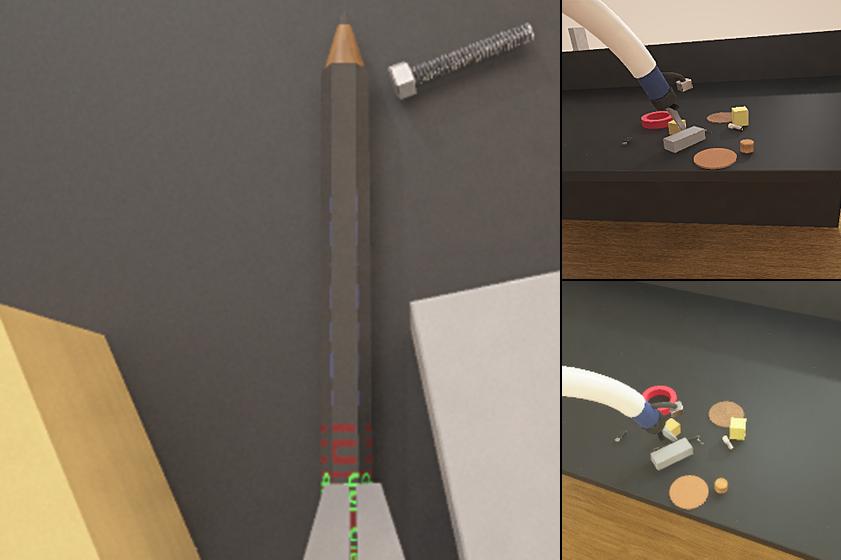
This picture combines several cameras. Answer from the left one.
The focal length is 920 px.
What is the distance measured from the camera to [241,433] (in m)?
0.13

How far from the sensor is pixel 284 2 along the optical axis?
14.4 centimetres

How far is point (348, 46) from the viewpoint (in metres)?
0.14

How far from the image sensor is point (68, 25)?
0.487ft

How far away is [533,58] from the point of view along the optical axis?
5.39 inches

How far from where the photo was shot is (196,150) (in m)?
0.14

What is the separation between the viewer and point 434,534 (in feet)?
0.42

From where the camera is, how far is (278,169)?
14.0 cm

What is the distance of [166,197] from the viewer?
0.14m
